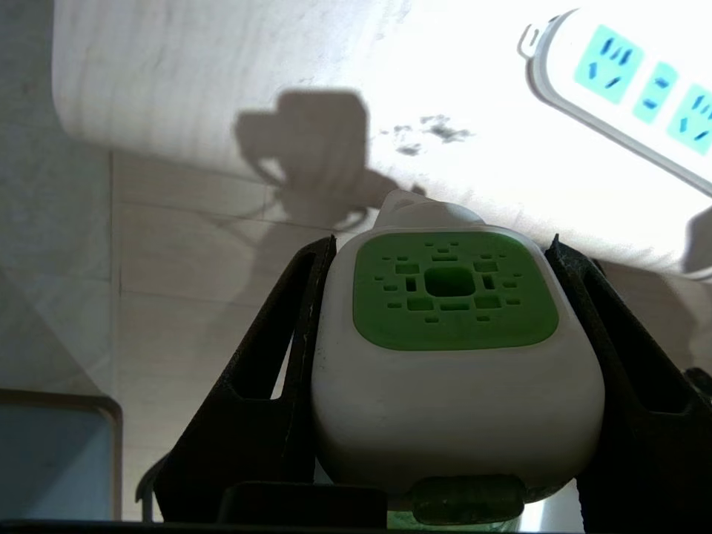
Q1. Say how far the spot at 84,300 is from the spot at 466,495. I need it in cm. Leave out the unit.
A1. 124.0

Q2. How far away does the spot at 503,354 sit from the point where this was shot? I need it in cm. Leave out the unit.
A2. 7.2

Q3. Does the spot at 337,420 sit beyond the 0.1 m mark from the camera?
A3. No.

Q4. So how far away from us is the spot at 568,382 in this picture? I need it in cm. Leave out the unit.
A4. 6.9

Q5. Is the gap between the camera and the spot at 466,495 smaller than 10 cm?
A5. Yes.

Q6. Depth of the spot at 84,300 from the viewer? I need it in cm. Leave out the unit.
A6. 113.9

